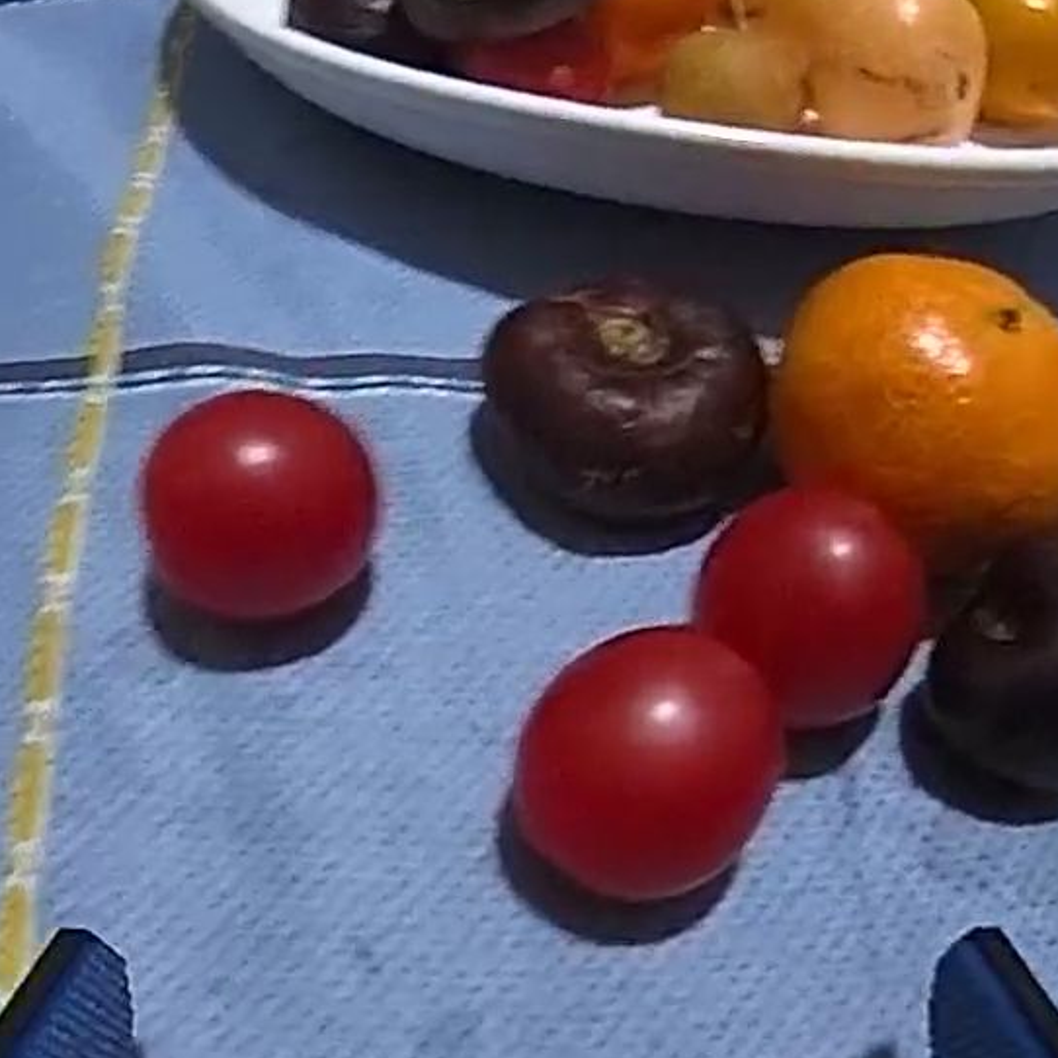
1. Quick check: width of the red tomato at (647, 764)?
about 0.028 meters
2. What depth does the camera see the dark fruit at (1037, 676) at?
about 0.137 meters
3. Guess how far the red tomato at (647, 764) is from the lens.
about 0.127 meters
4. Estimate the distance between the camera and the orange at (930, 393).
about 0.144 meters
